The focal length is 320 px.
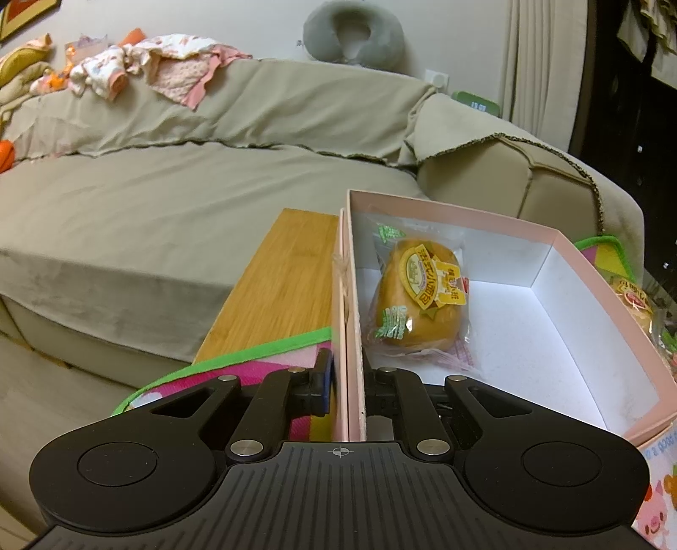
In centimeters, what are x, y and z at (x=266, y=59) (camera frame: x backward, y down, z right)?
(-73.0, -62.5, -20.6)

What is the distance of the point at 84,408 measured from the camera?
0.51m

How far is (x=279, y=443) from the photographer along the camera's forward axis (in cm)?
6.2

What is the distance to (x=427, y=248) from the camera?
0.619 ft

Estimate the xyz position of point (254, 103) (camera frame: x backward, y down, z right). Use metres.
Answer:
(-0.779, -0.499, -0.240)

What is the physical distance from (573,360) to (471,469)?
0.20 m

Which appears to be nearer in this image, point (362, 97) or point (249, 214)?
point (249, 214)

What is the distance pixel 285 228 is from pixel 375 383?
248 mm

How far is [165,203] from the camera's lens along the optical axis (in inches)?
18.95

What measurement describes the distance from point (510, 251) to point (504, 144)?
9.30 inches

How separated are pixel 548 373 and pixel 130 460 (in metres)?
0.23

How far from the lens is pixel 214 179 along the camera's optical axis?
1.859ft

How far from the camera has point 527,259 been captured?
228 millimetres

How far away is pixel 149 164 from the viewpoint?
24.55 inches

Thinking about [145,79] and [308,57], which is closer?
[145,79]

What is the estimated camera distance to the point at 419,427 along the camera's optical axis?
0.07 metres

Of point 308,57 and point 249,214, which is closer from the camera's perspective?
point 249,214
